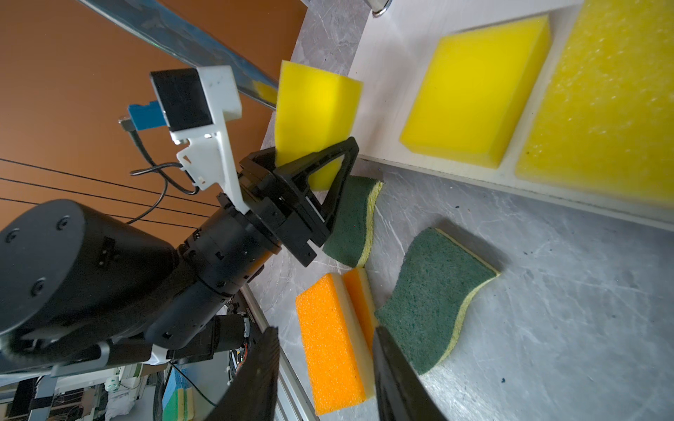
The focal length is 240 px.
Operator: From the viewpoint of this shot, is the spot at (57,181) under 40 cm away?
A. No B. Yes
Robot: A
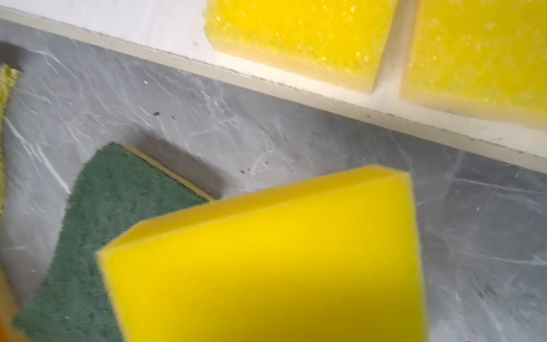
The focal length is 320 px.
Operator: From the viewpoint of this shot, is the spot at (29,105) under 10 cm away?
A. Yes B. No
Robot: B
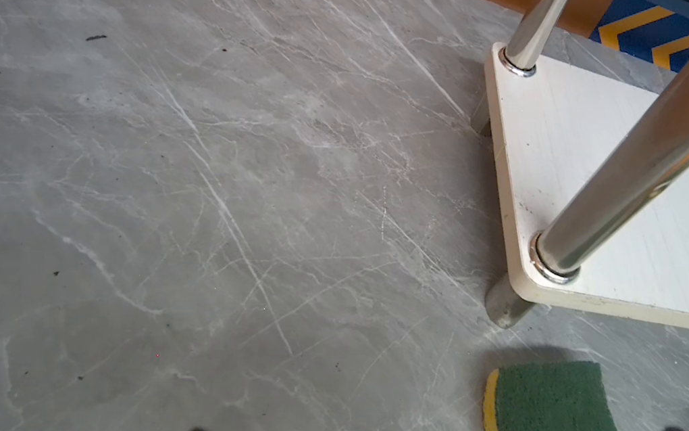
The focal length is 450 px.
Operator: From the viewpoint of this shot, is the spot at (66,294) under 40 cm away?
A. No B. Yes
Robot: B
